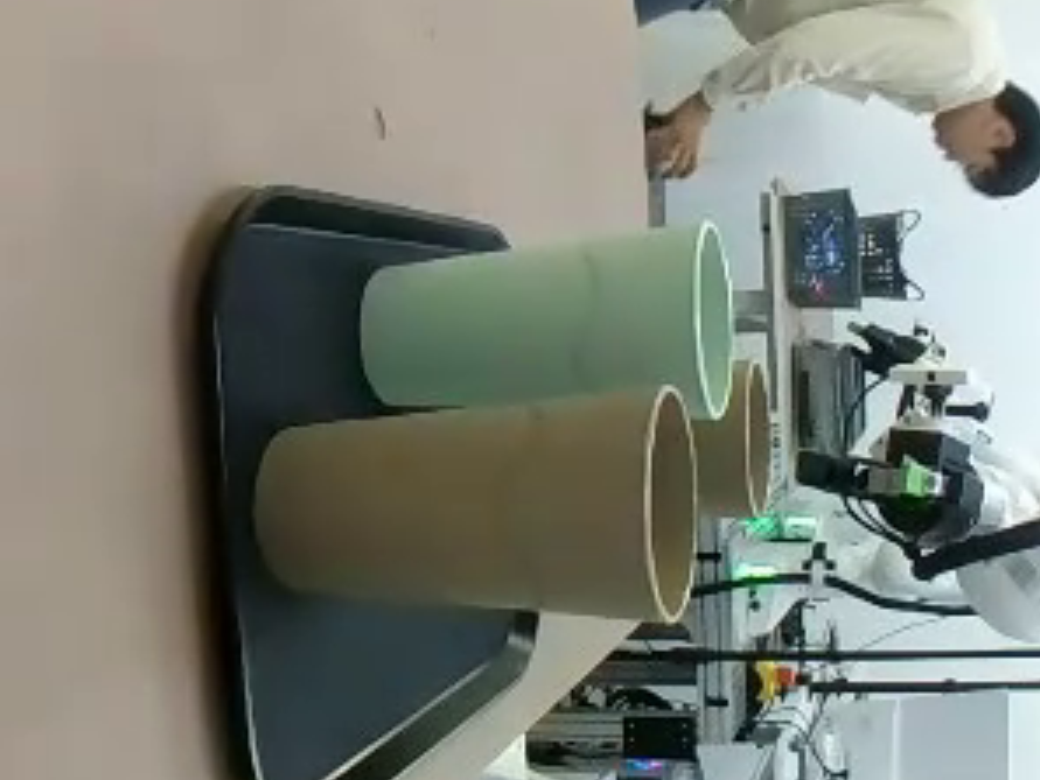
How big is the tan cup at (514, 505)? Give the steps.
True size ≈ 17.0 cm
Edge pixels: (257, 505), (695, 505)
Size in pixels = 695 - 257 = 438 px
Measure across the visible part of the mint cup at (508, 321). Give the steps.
True size ≈ 17.1 cm
Edge pixels: (362, 321), (733, 321)
Size in pixels = 733 - 362 = 371 px
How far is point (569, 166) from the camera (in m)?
0.888
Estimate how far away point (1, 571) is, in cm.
34.8
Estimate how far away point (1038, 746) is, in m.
3.341
